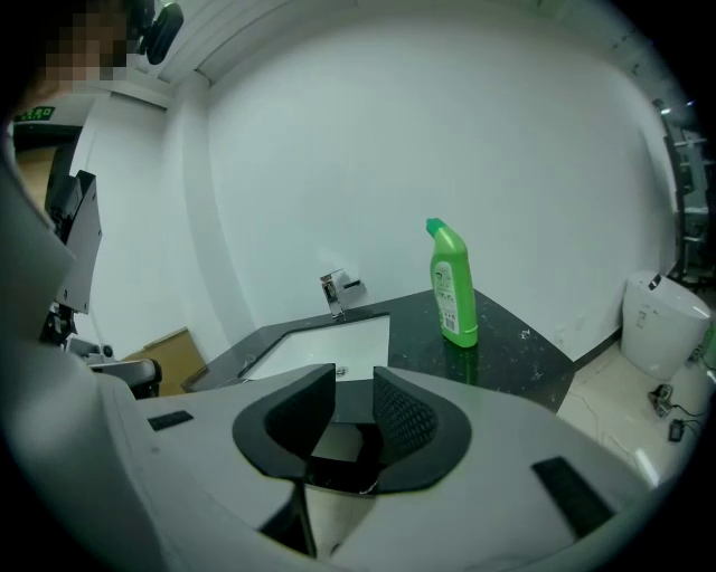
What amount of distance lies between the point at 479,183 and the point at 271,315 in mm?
1103

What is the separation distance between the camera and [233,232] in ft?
2.49

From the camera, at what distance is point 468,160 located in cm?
48.0

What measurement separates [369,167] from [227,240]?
2.652ft

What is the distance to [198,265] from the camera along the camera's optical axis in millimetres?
614

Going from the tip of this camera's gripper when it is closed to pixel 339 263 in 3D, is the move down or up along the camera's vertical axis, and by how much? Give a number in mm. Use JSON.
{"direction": "up", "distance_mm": 139}

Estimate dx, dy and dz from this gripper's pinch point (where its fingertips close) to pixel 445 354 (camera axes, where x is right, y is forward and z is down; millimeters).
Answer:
(171, 163, 75)

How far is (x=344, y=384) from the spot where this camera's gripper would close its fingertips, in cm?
22.2

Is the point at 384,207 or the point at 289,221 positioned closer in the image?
the point at 384,207

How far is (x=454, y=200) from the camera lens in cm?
53.2

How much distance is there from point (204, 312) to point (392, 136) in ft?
3.75

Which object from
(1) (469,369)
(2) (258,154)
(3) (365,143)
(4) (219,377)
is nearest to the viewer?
(1) (469,369)

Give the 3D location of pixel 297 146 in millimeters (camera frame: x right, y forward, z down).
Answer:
(-254, 598, -603)

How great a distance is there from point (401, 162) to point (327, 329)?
2.280 ft

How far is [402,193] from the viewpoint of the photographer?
0.57 meters

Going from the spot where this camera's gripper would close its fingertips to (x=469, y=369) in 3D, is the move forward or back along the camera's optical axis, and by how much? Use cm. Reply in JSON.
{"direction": "forward", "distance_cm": 10.9}

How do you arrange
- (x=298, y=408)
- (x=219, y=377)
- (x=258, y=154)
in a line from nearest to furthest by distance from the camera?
1. (x=298, y=408)
2. (x=219, y=377)
3. (x=258, y=154)

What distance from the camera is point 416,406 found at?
64mm

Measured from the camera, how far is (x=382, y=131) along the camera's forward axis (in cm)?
52.3

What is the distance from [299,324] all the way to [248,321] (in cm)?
34.4

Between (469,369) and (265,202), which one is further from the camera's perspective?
(265,202)

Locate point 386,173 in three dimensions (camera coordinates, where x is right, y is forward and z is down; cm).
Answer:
(12.0, 56.4, -41.7)

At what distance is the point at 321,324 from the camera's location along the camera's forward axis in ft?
2.12

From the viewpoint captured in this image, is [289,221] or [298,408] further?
[289,221]

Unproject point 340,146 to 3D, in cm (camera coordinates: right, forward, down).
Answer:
(-5.7, 56.9, -55.5)

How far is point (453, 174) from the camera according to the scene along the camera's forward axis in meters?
0.51

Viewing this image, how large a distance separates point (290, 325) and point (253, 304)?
281 mm
